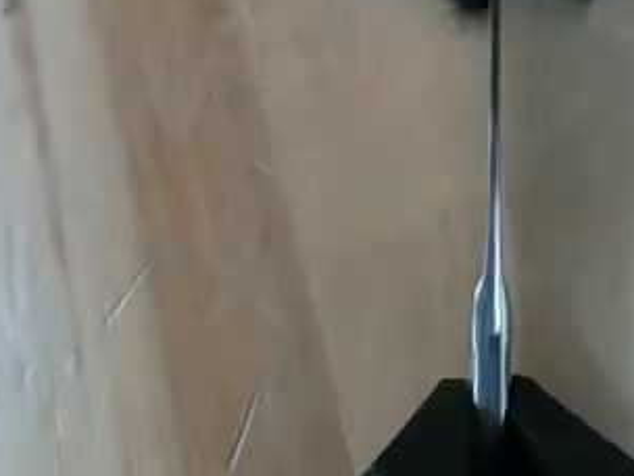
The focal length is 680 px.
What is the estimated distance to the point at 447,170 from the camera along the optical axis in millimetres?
112

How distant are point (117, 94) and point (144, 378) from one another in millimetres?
54

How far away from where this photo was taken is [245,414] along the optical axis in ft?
0.359

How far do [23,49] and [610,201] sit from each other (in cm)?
11.5

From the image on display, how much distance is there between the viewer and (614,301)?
0.322 feet

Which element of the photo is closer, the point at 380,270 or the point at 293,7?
the point at 380,270

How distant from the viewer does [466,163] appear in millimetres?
112

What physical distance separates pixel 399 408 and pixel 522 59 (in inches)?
2.47

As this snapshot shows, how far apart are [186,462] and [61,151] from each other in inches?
2.46

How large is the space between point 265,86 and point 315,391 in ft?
0.183

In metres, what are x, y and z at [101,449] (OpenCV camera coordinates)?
(-0.035, 0.035, 0.114)

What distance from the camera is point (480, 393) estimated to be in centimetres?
9.4

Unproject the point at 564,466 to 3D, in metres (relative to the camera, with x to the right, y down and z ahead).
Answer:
(0.027, 0.025, 0.069)

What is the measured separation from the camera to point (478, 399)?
0.091m

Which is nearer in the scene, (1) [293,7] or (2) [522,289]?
(2) [522,289]

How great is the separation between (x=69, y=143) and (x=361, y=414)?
0.246 feet

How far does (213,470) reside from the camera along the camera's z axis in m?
0.108

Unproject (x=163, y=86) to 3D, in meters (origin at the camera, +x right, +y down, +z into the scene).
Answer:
(-0.027, -0.028, 0.133)

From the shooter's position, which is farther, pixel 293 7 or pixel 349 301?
pixel 293 7

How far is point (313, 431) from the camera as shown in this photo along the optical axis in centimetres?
10.5

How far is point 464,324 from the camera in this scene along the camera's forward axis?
0.104 meters
